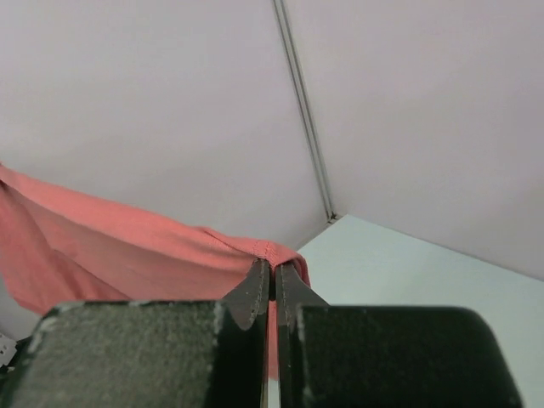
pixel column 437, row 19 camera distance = 0.49 meters
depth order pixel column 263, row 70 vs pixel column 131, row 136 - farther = Pixel column 263, row 70
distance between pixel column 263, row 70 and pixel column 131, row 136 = 0.33 meters
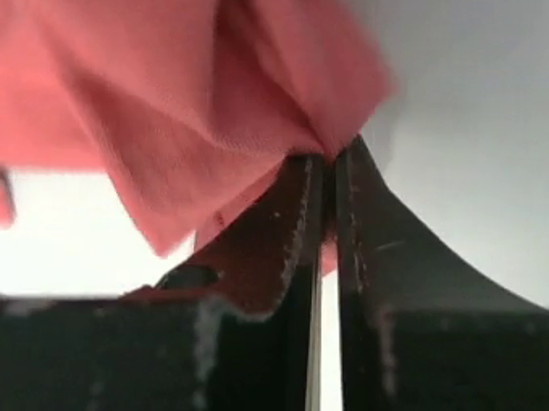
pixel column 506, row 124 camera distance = 0.15 meters
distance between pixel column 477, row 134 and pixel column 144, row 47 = 0.08 meters
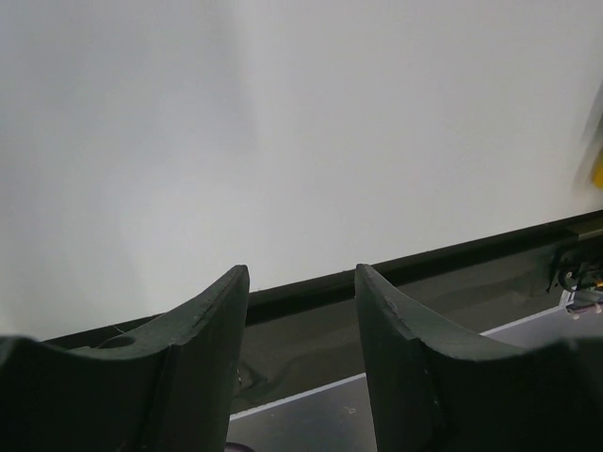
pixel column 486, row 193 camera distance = 0.38 meters
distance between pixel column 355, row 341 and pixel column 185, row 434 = 0.35 meters
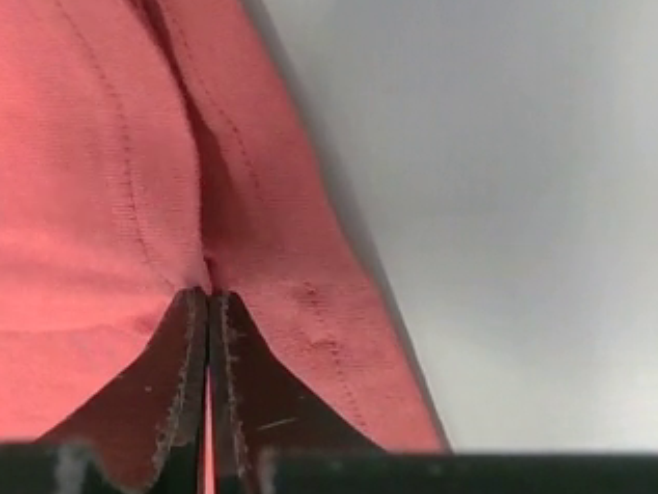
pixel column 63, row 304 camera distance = 0.18 meters
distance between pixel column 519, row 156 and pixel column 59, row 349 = 0.12 meters
